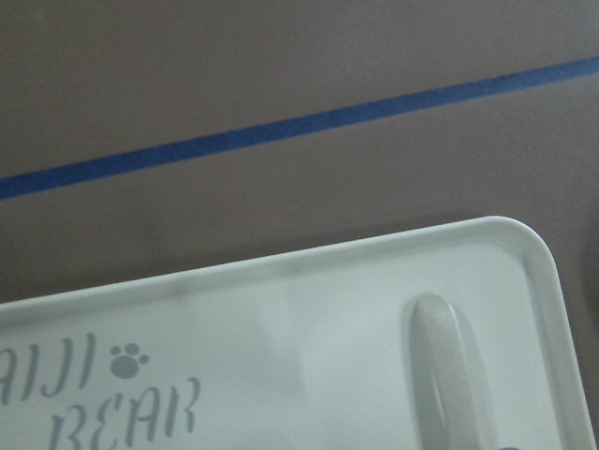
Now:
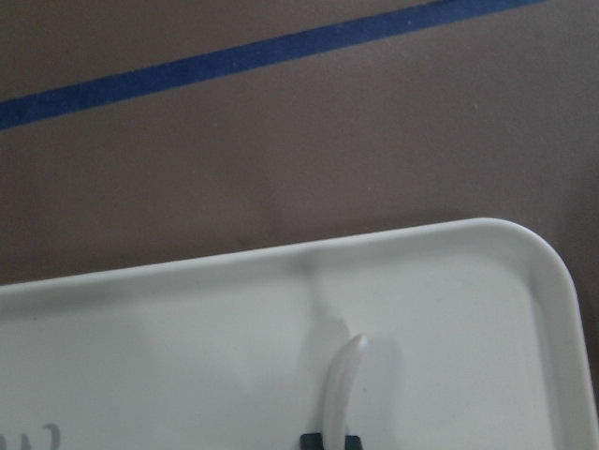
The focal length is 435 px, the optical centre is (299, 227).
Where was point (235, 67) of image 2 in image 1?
[372, 117]
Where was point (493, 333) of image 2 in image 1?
[546, 302]
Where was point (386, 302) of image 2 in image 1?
[476, 280]
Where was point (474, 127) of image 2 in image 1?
[529, 162]
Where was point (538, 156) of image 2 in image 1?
[570, 182]
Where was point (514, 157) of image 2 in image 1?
[555, 183]
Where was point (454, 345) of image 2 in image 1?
[521, 310]
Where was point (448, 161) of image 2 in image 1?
[513, 185]
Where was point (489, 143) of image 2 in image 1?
[539, 173]
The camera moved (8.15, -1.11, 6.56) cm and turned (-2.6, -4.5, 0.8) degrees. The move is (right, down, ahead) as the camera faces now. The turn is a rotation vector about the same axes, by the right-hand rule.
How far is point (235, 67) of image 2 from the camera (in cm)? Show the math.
Same point in image 1: (372, 117)
Lens distortion: small
Without the rotation = (372, 117) rotated by (2.6, 4.5, -0.8) degrees = (407, 92)
Disparity in x = 407 - 235 = 172 px
Pixels from centre = 407 - 299 = 108 px
Depth = (focal length * move right - pixels from centre * move ahead) / disparity = (435 * 8.15 - 108 * 6.56) / 172 = (3545.25 - 708.48) / 172 = 2836.77 / 172 = 16.5 cm
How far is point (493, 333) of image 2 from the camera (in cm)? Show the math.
Same point in image 1: (546, 302)
Lens distortion: small
Without the rotation = (546, 302) rotated by (2.6, 4.5, -0.8) degrees = (592, 281)
Disparity in x = 592 - 493 = 99 px
Pixels from centre = 592 - 299 = 293 px
Depth = (focal length * move right - pixels from centre * move ahead) / disparity = (435 * 8.15 - 293 * 6.56) / 99 = (3545.25 - 1922.08) / 99 = 1623.17 / 99 = 16.4 cm
